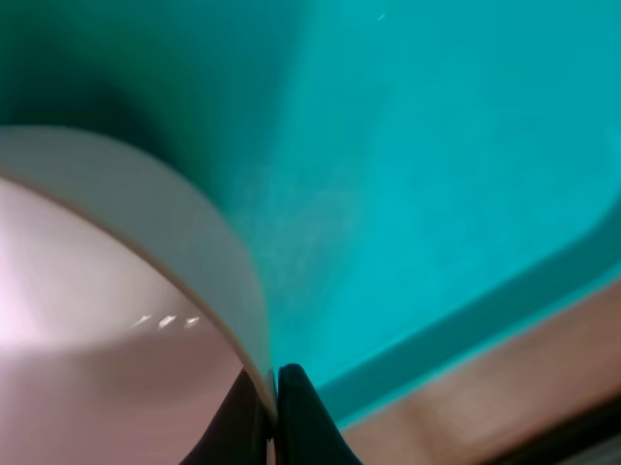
- How far into the scene is the point at (117, 106), counting from the camera? Reply in plain English.
- About 10.9 cm from the camera.
- which of the point at (564, 398) and the point at (534, 111) does the camera see from farther away
Reply in plain English.
- The point at (564, 398), it's more distant.
- Which sits in front relative to the camera, the point at (199, 49) or the point at (405, 141)? Reply in plain English.
- It's the point at (199, 49).
